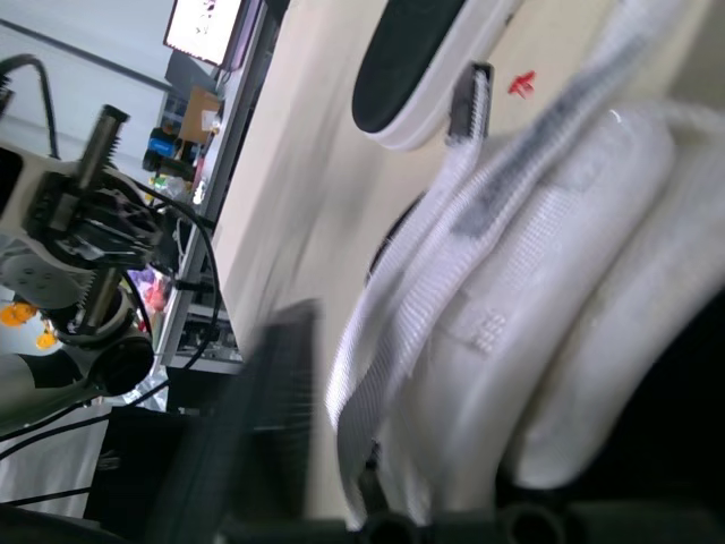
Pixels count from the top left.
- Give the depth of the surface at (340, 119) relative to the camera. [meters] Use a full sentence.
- From the viewpoint of this photo, the surface at (340, 119) is 0.325 m away.
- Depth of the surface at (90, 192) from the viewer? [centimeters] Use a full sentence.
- The estimated depth of the surface at (90, 192) from the camera is 21.9 cm.
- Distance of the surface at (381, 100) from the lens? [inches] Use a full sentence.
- The surface at (381, 100) lies at roughly 8.9 in from the camera.
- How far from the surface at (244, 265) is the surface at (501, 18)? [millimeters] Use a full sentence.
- The actual distance between the surface at (501, 18) and the surface at (244, 265) is close to 376 mm.
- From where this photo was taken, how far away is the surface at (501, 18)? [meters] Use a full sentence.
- In camera coordinates, the surface at (501, 18) has a depth of 0.183 m.
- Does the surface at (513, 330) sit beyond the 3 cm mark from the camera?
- Yes.
